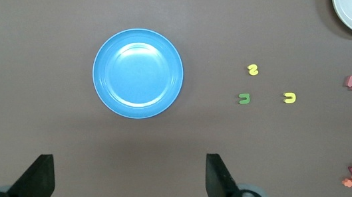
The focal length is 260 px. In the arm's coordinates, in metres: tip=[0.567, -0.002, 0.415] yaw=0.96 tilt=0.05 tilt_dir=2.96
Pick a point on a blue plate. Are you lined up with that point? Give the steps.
Blue plate: at (138, 74)
Going straight down, the gripper lands at: (146, 81)
Gap right in the image ≈ -0.020 m
Gap up in the image ≈ 0.016 m
Image right, in the arm's axes = (cos(yaw), sin(yaw)) = (cos(0.96), sin(0.96)) = (0.574, 0.819)
Image up, in the arm's axes = (-sin(yaw), cos(yaw)) = (-0.819, 0.574)
Move = gap right * image right + gap up * image up = -0.020 * (0.574, 0.819) + 0.016 * (-0.819, 0.574) = (-0.025, -0.007) m
Target = tip + move = (0.567, -0.002) + (-0.025, -0.007) = (0.542, -0.009) m
Distance to move = sqrt((-0.025)^2 + (-0.007)^2) = 0.026 m
Lined up (within 0.02 m)? 0.026 >= 0.02, so no
